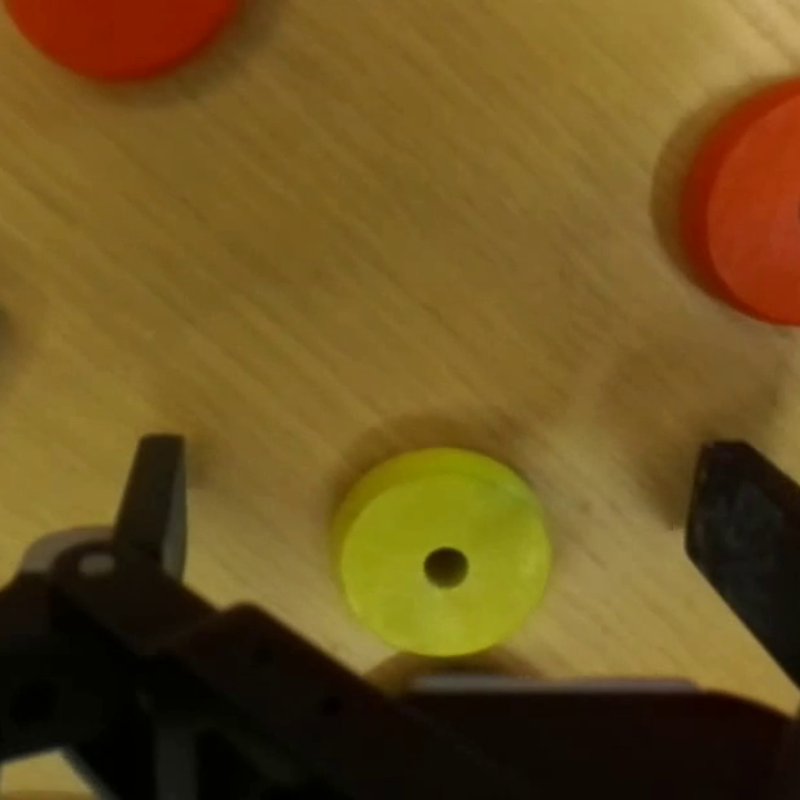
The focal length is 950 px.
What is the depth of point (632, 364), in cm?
15.8
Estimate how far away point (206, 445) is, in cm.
16.6
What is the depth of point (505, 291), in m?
0.15
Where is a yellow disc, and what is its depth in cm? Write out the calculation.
Pixel: (440, 526)
Edges: (340, 578), (544, 527)
Apparent size = √((544 − 340)² + (578 − 527)²) = 210 px
Real size ≈ 3.5 cm
Depth = focal length × real size / apparent size = 950 × 3.5 / 210 = 15.8 cm
